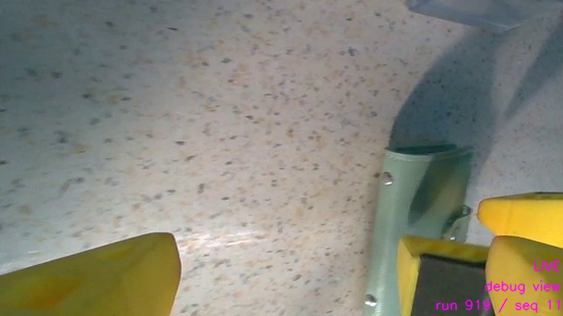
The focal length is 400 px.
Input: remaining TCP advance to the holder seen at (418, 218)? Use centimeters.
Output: 10.6 centimetres
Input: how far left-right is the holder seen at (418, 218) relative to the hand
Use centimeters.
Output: 4.9 centimetres to the right
